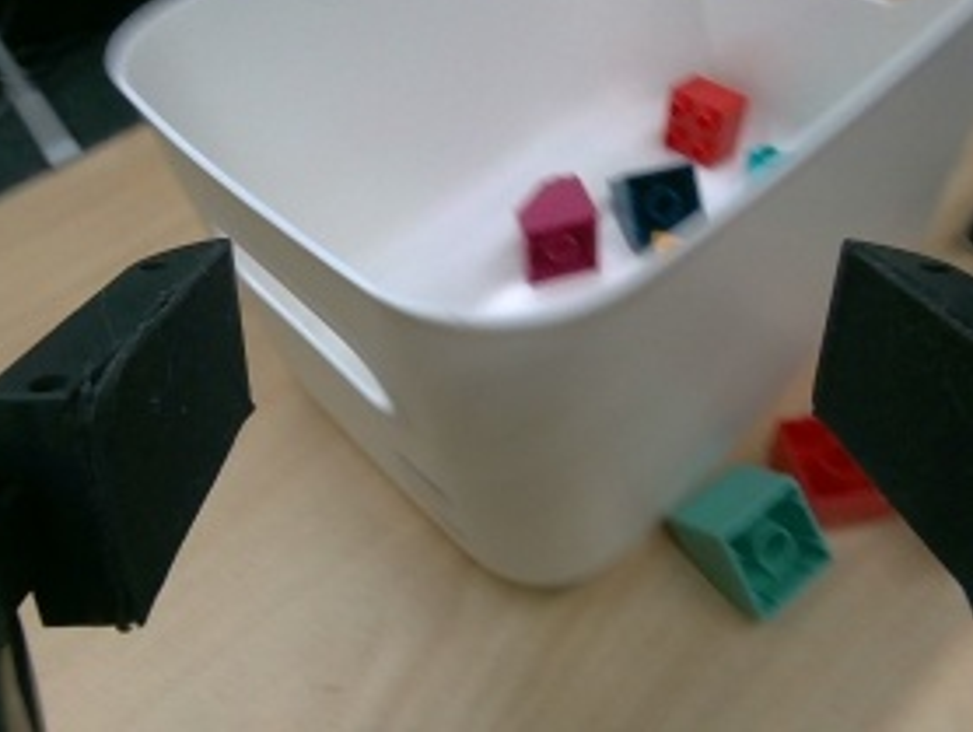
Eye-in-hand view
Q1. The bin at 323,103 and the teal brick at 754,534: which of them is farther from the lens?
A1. bin

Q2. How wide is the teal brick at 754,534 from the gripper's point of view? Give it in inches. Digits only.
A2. 1.6

